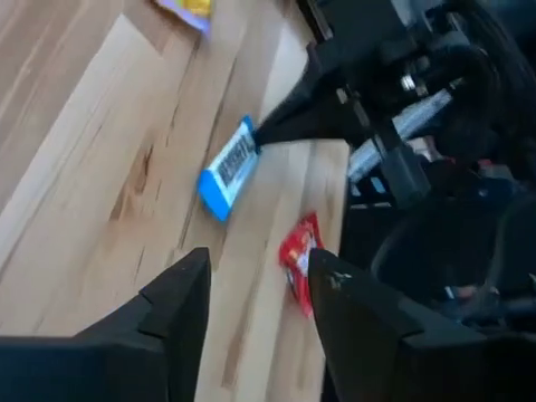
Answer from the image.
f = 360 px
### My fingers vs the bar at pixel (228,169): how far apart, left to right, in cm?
Just about 1.2cm to the left.

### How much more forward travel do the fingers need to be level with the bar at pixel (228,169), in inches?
Looks like 5.8in.

